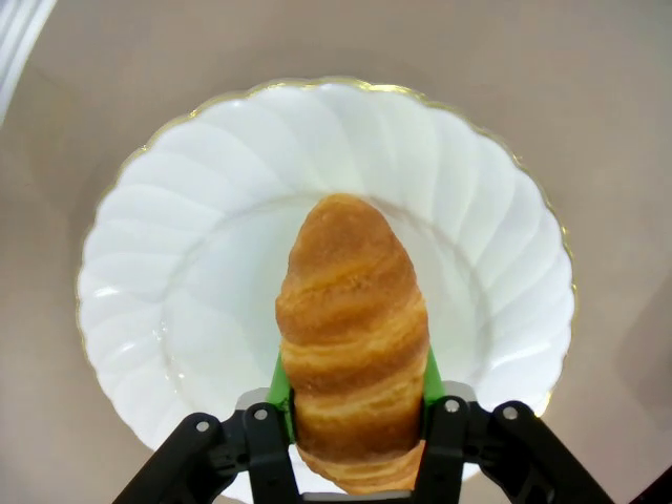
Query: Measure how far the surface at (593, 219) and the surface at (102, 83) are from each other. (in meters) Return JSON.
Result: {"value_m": 0.216}
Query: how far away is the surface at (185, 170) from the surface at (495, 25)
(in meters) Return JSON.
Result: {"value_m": 0.124}
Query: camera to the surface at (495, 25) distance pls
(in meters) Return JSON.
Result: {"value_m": 0.112}
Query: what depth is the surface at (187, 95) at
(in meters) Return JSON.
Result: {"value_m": 0.124}
